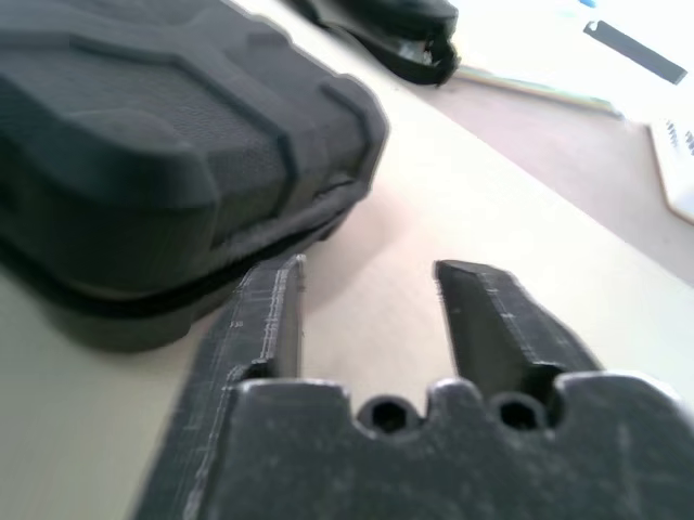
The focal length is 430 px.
Pixel x=380, y=295 is it farther from camera than pixel x=357, y=153?
Answer:
Yes.
Q: distance between pixel x=380, y=295 and pixel x=459, y=382?
Answer:
Somewhere around 0.123 meters.
How far from pixel x=360, y=371 is pixel x=392, y=82?
Answer:
I get 0.251 meters.
distance camera pixel x=392, y=82
Answer:
0.333 meters.
Which object has the greater depth, pixel x=576, y=482 or pixel x=360, y=371?
Answer:
Pixel x=360, y=371 is the farther one.
Is pixel x=269, y=368 less than 0.14 meters from the camera?
Answer:
Yes.
Straight-line distance, pixel x=576, y=482 to pixel x=357, y=153?
Answer:
0.128 meters or so.
